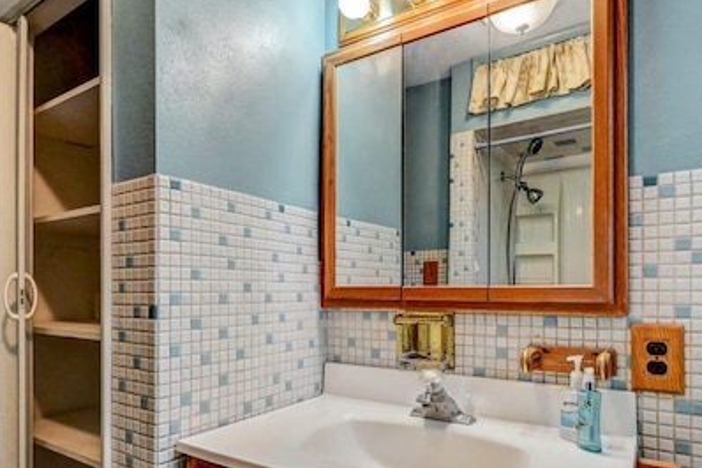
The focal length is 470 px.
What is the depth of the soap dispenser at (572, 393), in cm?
97.6
